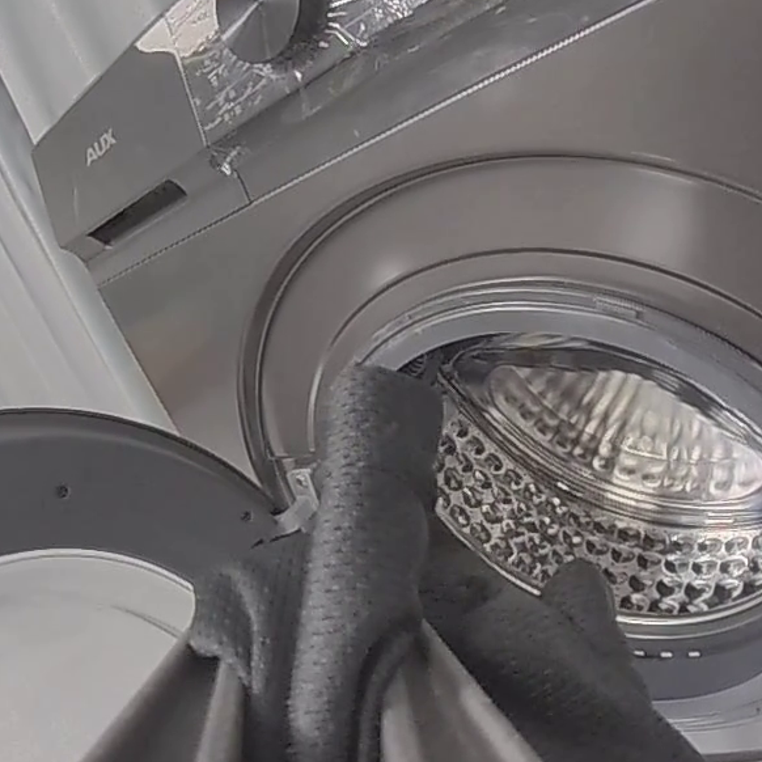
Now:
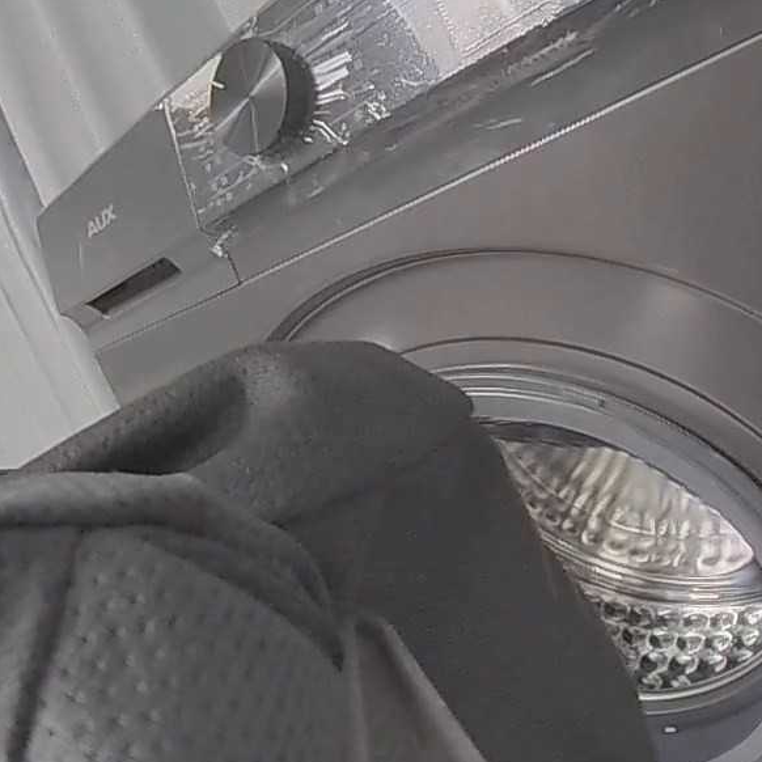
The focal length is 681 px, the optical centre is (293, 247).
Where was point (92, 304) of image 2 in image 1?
[93, 235]
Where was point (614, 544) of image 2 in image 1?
[626, 469]
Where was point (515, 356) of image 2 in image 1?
[543, 268]
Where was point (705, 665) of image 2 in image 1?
[721, 590]
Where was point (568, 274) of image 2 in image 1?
[602, 178]
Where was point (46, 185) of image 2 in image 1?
[35, 121]
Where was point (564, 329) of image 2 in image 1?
[597, 237]
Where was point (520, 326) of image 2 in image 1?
[550, 236]
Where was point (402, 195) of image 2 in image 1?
[424, 100]
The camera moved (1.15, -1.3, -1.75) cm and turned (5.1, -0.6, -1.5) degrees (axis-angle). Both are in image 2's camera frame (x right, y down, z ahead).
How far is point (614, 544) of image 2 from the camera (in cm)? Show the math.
Match in image 1: (626, 469)
Lens distortion: too large to triangulate
Depth ≈ 58.8 cm
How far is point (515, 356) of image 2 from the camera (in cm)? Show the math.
Match in image 1: (543, 268)
Lens distortion: too large to triangulate
Depth ≈ 31.8 cm
